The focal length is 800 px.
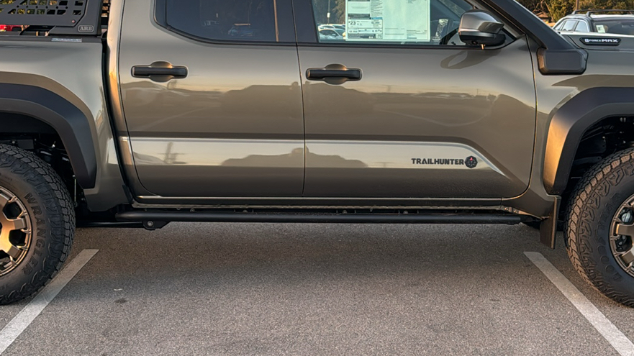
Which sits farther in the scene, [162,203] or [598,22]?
[598,22]

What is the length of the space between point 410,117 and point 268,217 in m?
0.94

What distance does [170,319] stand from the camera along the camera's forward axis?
4173 mm

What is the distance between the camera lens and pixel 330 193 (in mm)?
4402

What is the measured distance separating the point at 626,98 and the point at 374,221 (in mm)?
1489

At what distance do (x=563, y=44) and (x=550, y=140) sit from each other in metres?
0.52

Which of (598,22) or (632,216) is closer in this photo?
(632,216)

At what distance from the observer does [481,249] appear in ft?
18.3

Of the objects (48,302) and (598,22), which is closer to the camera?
(48,302)

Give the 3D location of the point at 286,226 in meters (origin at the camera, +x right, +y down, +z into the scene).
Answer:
(-0.24, 0.37, 6.20)

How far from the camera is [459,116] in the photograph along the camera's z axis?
4285 mm

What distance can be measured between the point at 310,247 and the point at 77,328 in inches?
77.4

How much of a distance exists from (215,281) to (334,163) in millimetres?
1105

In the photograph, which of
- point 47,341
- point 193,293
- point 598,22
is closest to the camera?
point 47,341

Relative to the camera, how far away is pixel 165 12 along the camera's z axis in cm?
432

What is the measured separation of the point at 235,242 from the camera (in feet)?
18.7

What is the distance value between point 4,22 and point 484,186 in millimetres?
2815

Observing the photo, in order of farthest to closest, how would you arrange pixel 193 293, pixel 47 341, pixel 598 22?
pixel 598 22, pixel 193 293, pixel 47 341

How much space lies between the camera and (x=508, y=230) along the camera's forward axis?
6.13 m

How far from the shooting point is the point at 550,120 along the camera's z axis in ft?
14.1

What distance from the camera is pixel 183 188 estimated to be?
4381 mm

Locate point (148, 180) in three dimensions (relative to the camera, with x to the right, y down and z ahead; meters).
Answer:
(-0.92, 0.02, 4.35)

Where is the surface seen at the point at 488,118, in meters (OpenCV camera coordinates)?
(0.91, -0.32, 4.29)
